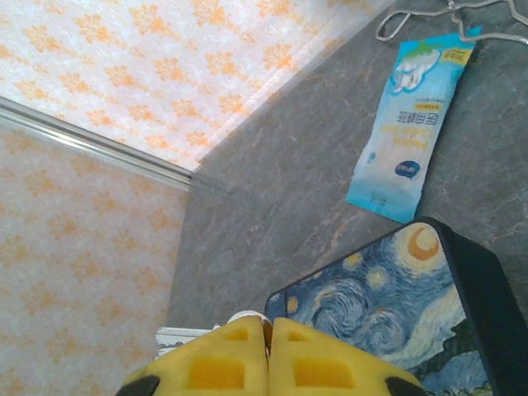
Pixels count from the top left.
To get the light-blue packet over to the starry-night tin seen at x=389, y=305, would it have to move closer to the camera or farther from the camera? Closer.
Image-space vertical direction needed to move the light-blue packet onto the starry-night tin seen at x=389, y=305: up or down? Down.
